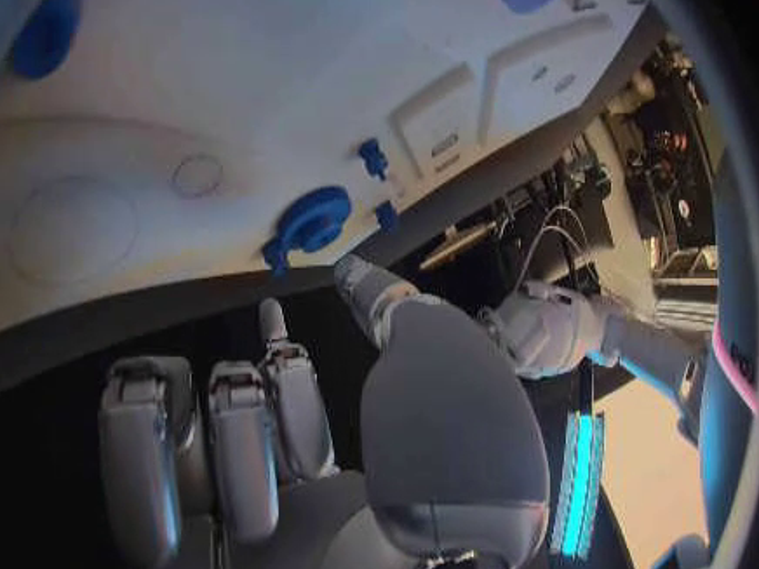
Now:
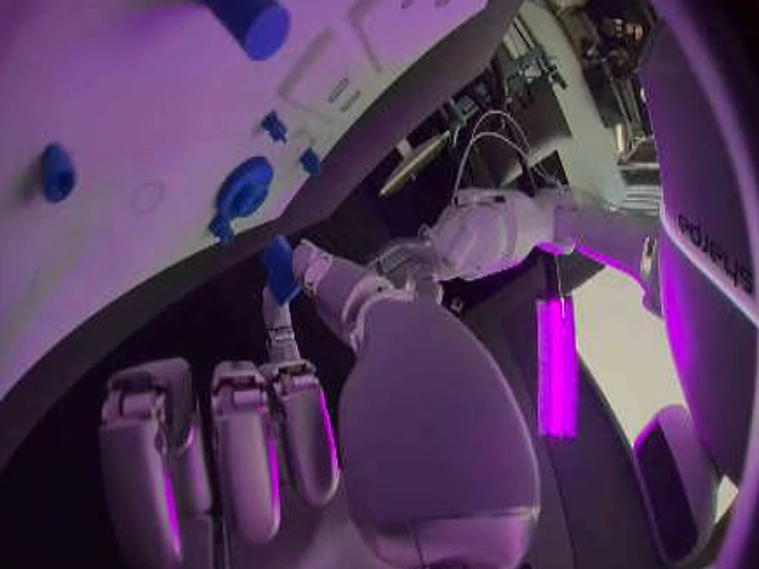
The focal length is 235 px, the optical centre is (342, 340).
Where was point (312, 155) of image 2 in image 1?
[389, 208]
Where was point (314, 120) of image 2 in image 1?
[407, 169]
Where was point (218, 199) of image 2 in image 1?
[281, 221]
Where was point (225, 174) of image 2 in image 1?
[297, 195]
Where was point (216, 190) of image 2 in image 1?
[281, 209]
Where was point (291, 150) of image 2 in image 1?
[375, 194]
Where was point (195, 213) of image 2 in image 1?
[250, 228]
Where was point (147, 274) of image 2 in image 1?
[175, 277]
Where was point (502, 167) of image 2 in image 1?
[547, 266]
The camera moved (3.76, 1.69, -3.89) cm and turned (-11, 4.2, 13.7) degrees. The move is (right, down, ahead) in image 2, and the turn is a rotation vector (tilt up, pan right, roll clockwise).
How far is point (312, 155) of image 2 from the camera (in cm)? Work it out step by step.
In image 1: (389, 208)
Lens distortion: too large to triangulate
Depth by eye ≈ 24.2 cm
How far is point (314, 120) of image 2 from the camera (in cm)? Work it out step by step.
In image 1: (407, 169)
Lens distortion: too large to triangulate
Depth by eye ≈ 19.4 cm
